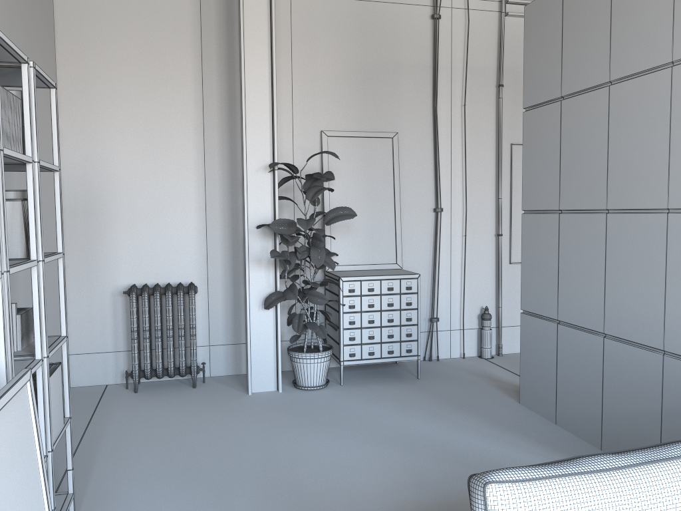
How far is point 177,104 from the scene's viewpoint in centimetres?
562

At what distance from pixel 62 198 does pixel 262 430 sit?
113 inches

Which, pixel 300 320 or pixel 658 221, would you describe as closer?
pixel 658 221

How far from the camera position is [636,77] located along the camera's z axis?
3.57 m

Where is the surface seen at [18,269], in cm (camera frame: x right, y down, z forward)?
(-121, 5, 221)

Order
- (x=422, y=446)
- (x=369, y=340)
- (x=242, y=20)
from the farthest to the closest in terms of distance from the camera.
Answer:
(x=369, y=340), (x=242, y=20), (x=422, y=446)

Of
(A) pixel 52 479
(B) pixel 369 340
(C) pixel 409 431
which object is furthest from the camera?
(B) pixel 369 340

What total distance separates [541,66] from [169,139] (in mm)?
3374

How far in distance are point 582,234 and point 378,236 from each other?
2.37m

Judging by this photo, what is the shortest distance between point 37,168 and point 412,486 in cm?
262

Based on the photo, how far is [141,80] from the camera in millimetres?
5526

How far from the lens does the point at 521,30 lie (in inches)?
254

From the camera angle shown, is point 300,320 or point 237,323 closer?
point 300,320

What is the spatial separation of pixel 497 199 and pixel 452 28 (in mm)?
1881

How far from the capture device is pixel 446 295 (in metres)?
6.45

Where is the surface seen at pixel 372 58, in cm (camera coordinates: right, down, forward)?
(32, -203, 606)

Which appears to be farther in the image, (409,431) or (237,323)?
(237,323)

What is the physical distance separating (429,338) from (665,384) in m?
3.16

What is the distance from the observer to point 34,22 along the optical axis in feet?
15.1

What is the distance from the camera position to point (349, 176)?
6020 mm

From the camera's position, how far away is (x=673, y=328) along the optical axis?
132 inches

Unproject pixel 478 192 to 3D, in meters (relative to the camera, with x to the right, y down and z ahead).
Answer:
(1.51, -0.69, 6.46)

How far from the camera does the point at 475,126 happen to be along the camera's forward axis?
6.40m
